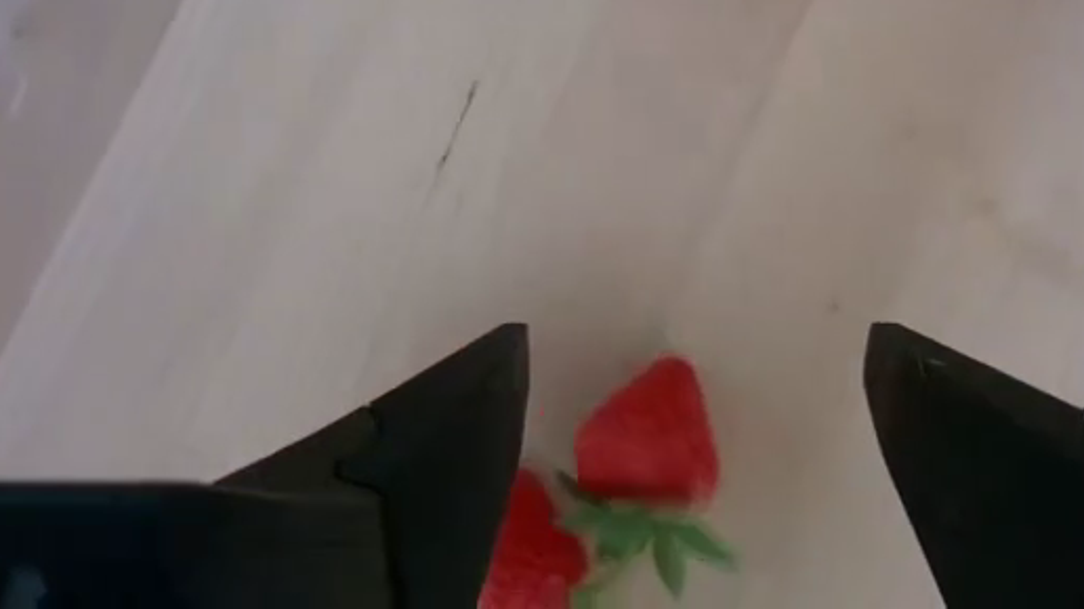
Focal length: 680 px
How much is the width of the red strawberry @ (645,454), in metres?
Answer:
roughly 0.027 metres
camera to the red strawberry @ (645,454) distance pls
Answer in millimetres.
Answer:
roughly 136 millimetres
